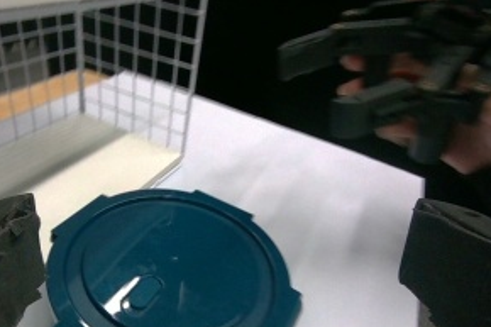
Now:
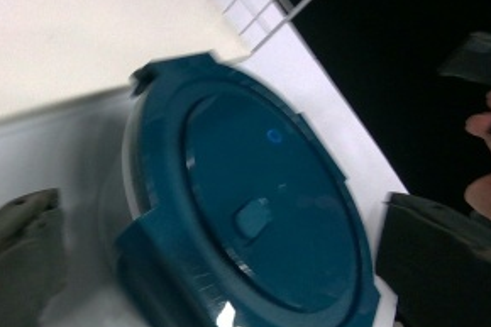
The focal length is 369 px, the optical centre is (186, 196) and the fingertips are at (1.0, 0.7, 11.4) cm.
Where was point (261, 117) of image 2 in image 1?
[152, 213]
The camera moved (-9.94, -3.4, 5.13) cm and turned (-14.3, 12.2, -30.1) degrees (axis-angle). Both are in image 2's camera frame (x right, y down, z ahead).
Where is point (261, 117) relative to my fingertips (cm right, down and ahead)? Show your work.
In image 1: (152, 213)
Lens distortion: small
With the camera's turn undone = (152, 213) rotated by (14.3, -12.2, 30.1) degrees = (92, 80)
Parallax in x = 92 - 261 = -169 px
Pixels from centre = 92 - 186 = -94 px
Depth = (focal length * move right - pixels from centre * move ahead) / parallax = (369 * (-9.94) - (-94) * 5.13) / (-169) = (-3667.86 - (-482.22)) / (-169) = -3185.64 / (-169) = 18.8 cm
Right of the camera = (x - centre x) * depth / focal length = (261 - 186) * 18.8 / 369 = 3.8 cm
Down from the camera = (y - centre y) * depth / focal length = (117 - 196) * 18.8 / 369 = -4.0 cm
From the fingertips = (right, down, depth) - fingertips = (3.8, -4.0, 18.8) - (1.0, 0.7, 11.4) = (2.8, -4.7, 7.4) cm
Is that point where the fingertips would close? no
